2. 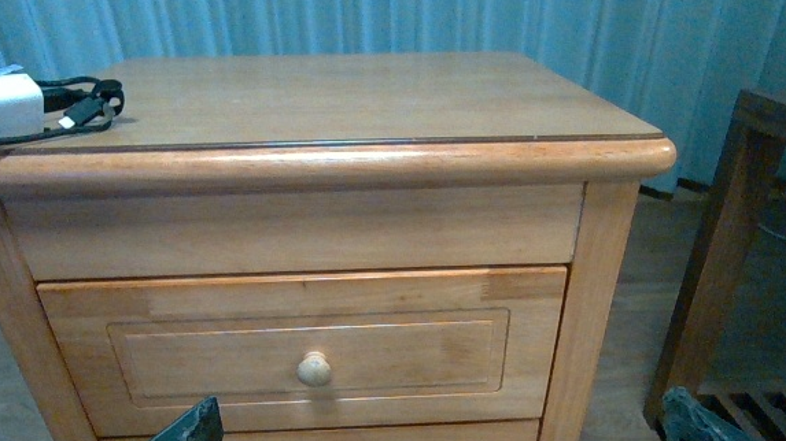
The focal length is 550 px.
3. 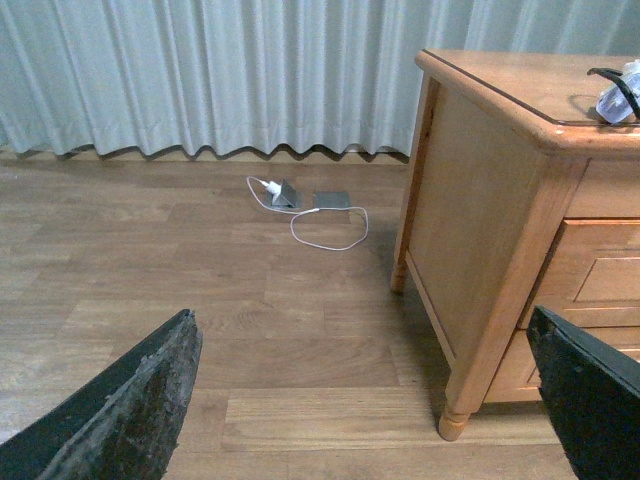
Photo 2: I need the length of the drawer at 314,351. 37.0 centimeters
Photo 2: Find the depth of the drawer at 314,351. 41.1 centimeters
